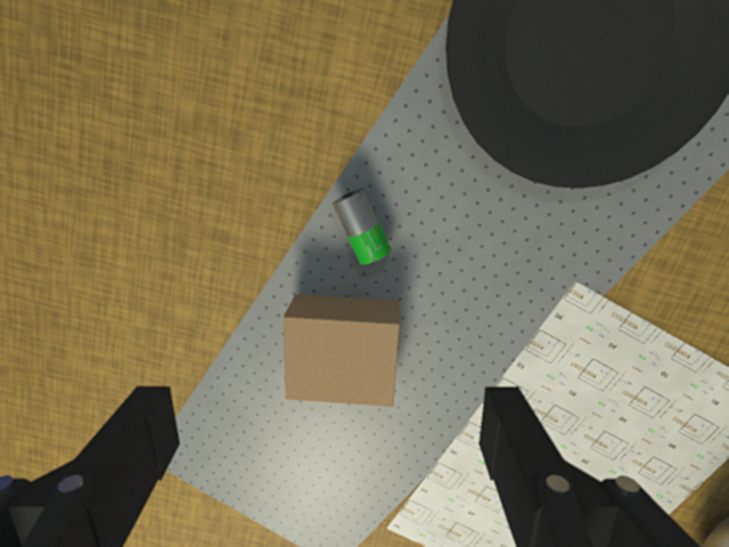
Prompt: How far is the battery at x=362, y=226 from me, looking through this camera?
1: 33.6 cm
2: 15.9 cm
3: 23.2 cm
4: 11.0 cm
Response: 1

Prompt: From the camera, how far is the plate at x=586, y=82?
1: 16.6 cm
2: 31.6 cm
3: 60.1 cm
Response: 2

Prompt: distance camera point x=214, y=509
1: 193.7 cm
2: 47.2 cm
3: 392.5 cm
4: 95.6 cm
Response: 2

Prompt: need distance point x=663, y=157 to the box at x=341, y=350
1: 8.1 cm
2: 14.5 cm
3: 45.7 cm
4: 25.7 cm
Response: 4

Prompt: Any idea how far the battery at x=362, y=226 is from the plate at x=586, y=82?
1: 17.7 cm
2: 9.5 cm
Response: 1

Prompt: the depth at point x=460, y=344?
1: 39.1 cm
2: 253.6 cm
3: 73.0 cm
4: 136.0 cm
Response: 1

